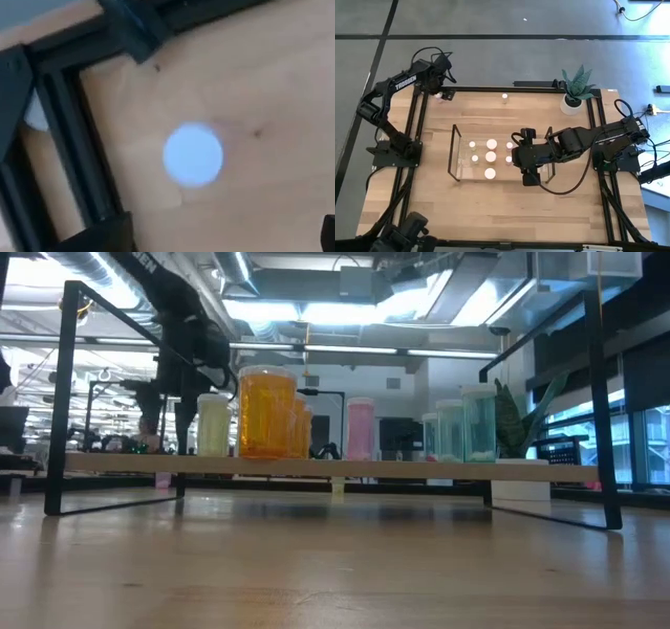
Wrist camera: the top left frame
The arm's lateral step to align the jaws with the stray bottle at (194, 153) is 12 millimeters to the left.
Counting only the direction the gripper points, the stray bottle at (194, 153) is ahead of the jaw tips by 38 millimeters.
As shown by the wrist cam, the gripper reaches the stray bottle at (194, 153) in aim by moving up.
